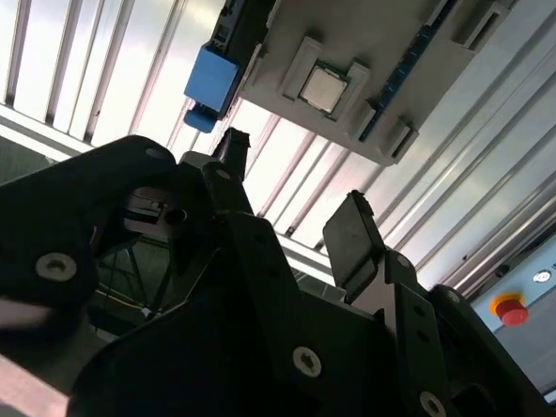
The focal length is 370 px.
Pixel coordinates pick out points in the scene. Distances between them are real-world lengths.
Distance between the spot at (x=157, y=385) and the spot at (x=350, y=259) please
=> approx 89 mm
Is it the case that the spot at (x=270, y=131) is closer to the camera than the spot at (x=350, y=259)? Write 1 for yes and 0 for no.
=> 0
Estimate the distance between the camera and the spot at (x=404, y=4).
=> Roughly 300 mm from the viewpoint.
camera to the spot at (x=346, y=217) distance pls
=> 148 mm.
